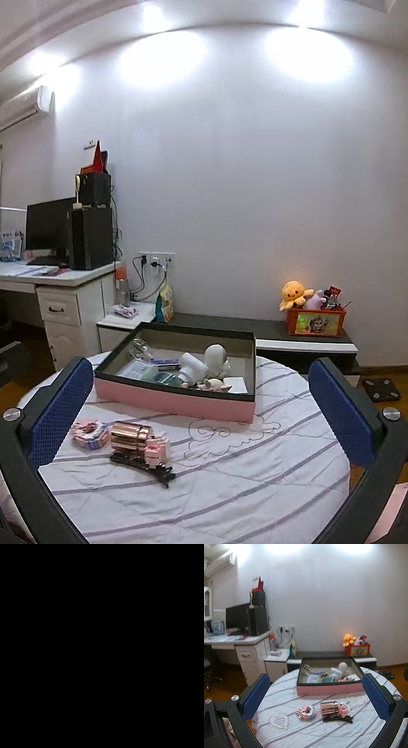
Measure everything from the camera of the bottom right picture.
### is the round striped table seen at x=299, y=736 more distant from the lens than the black hair clip seen at x=337, y=719
Nope

### I'm trying to tell which is farther from the camera, the rose-gold cylinder seen at x=329, y=707 or point x=246, y=702.
Of the two, the rose-gold cylinder seen at x=329, y=707 and point x=246, y=702, the farther is the rose-gold cylinder seen at x=329, y=707.

### How far from the camera would you say point x=312, y=734 is?
Seen from the camera, point x=312, y=734 lies at a depth of 23.3 cm.

### Estimate the distance from the camera to the green-labelled packet seen at x=313, y=678.
The green-labelled packet seen at x=313, y=678 has a depth from the camera of 44.8 cm.

### Find the real distance, not the image one, between the rose-gold cylinder seen at x=329, y=707 and the round striped table seen at x=299, y=736.
A straight line from the rose-gold cylinder seen at x=329, y=707 to the round striped table seen at x=299, y=736 would be 12.4 cm long.

### Depth-wise, which is further back, the pink block toy seen at x=306, y=712 or point x=284, y=701?
Checking the pink block toy seen at x=306, y=712 against point x=284, y=701, the farther from the camera turns out to be point x=284, y=701.

